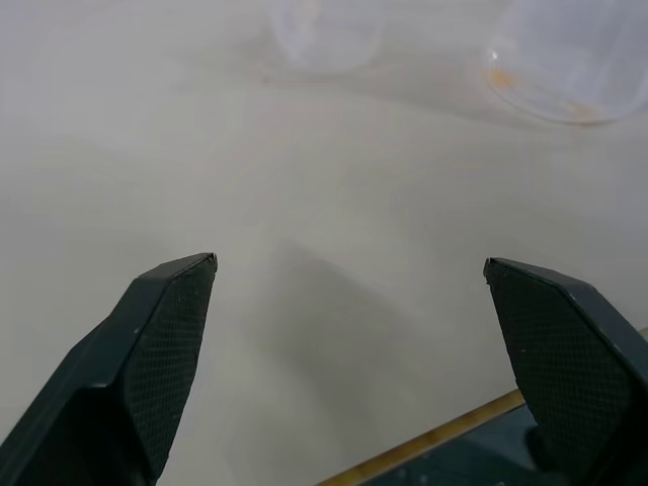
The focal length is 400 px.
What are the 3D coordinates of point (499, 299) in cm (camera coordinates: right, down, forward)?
(4.2, 1.3, 9.5)

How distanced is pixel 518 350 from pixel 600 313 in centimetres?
2.2

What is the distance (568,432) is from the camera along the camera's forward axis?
68mm

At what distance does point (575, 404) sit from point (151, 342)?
71mm

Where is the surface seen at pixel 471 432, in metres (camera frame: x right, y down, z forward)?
(0.049, 0.062, 0.131)

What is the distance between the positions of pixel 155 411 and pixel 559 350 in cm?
7.0

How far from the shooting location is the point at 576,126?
0.193 m

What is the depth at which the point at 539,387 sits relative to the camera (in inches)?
3.01

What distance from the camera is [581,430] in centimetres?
6.5

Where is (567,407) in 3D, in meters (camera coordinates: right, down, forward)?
(0.042, 0.028, 0.068)

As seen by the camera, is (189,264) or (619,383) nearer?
(619,383)

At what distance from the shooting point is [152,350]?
0.064 m

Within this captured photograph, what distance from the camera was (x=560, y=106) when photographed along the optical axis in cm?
19.7

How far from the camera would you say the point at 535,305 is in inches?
3.12

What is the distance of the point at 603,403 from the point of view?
0.199 ft

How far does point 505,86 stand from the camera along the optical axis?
20.4 centimetres

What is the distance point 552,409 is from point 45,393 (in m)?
0.083

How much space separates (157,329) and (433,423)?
0.100 metres

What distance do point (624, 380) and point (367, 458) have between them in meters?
0.085

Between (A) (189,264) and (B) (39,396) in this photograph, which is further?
(A) (189,264)
